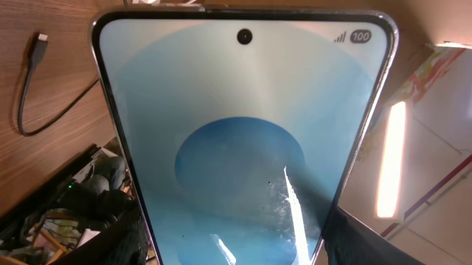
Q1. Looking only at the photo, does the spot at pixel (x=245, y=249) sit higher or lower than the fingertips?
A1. lower

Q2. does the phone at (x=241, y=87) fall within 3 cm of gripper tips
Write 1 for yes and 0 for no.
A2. 0

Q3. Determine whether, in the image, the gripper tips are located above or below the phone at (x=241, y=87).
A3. below

